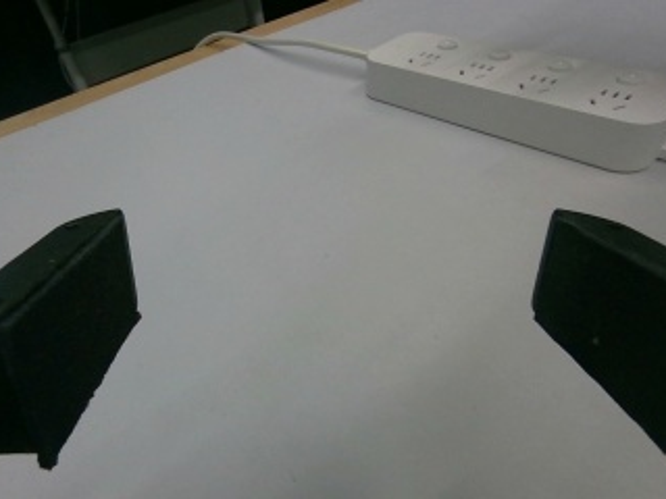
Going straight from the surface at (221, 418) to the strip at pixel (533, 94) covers 25.7 cm.
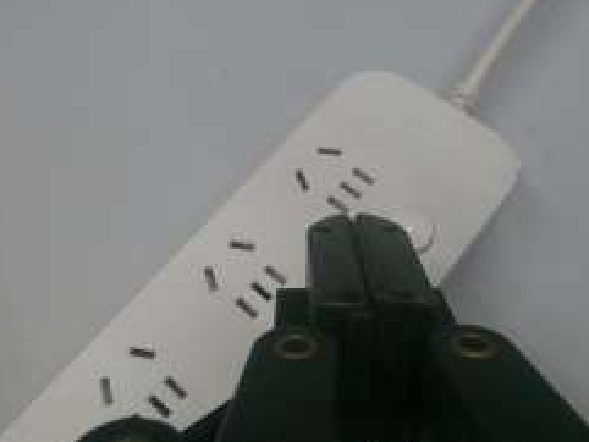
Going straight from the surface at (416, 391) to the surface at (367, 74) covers 13.3 cm.
